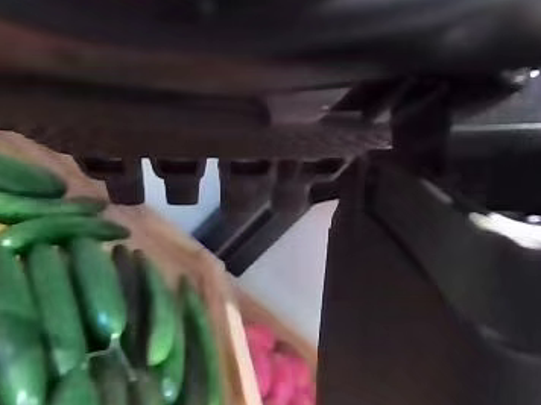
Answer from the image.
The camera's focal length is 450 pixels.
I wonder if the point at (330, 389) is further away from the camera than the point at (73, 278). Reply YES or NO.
NO
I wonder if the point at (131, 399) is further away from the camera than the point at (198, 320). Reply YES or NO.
NO
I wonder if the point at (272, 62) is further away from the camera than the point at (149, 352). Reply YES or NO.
NO
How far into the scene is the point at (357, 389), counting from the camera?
7.5 cm or so.
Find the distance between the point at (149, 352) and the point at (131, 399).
That's roughly 4.2 cm.
